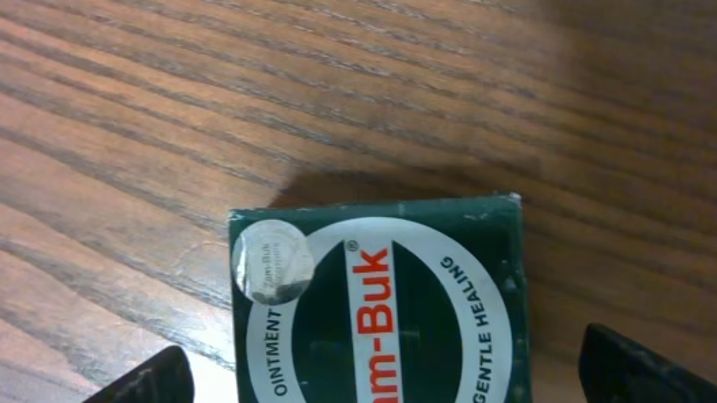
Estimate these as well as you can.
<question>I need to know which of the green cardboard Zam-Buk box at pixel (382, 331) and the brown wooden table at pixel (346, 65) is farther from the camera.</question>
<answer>The brown wooden table.</answer>
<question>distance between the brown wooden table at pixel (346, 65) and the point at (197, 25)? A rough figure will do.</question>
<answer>About 42 mm.</answer>
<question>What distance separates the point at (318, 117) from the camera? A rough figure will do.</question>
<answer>About 116 mm.</answer>
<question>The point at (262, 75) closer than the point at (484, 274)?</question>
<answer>No.</answer>
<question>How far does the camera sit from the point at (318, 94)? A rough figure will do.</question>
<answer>About 116 mm.</answer>
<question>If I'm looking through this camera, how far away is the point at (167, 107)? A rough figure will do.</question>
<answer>About 120 mm.</answer>
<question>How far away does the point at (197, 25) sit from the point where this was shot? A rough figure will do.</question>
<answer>About 120 mm.</answer>
